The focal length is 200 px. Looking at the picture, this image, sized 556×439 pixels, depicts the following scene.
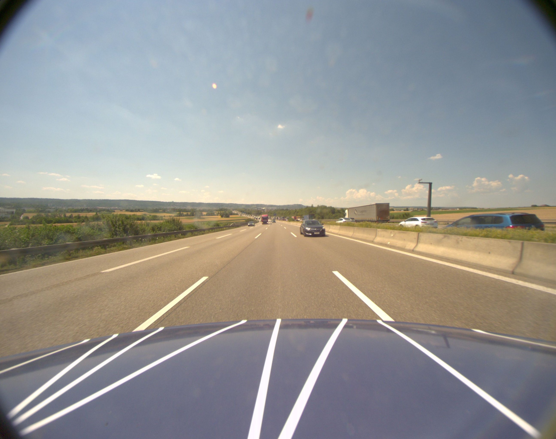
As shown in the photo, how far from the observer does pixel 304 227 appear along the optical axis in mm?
19839

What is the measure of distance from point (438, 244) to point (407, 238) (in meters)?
1.72

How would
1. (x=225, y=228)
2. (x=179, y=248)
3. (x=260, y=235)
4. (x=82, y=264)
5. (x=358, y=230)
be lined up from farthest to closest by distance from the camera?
(x=225, y=228) → (x=260, y=235) → (x=358, y=230) → (x=179, y=248) → (x=82, y=264)

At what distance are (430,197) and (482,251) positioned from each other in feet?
124

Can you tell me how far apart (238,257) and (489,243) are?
8979 mm

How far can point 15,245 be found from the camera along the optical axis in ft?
31.9

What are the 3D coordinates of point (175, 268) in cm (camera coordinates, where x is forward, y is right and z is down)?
(729, -387, 173)

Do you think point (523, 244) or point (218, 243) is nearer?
point (523, 244)

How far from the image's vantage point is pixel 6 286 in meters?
5.77

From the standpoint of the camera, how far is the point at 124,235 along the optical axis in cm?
1693

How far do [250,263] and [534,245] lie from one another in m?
8.54

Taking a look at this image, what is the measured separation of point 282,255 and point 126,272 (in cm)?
599

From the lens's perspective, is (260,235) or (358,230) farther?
(260,235)

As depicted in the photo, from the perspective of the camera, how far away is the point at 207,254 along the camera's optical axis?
10.00m

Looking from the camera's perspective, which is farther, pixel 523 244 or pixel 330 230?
pixel 330 230

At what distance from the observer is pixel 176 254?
404 inches

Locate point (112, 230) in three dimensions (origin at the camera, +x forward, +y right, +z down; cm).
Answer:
(1633, -1395, 71)

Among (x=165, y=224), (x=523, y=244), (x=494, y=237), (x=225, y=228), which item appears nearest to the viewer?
(x=523, y=244)

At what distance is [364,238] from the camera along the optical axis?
13.1 metres

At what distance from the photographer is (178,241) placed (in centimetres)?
1779

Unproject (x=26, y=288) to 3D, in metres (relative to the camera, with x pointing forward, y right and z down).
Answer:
(5.48, -7.10, 1.88)

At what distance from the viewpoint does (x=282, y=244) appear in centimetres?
1307

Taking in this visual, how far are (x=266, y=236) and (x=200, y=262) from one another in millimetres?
11128
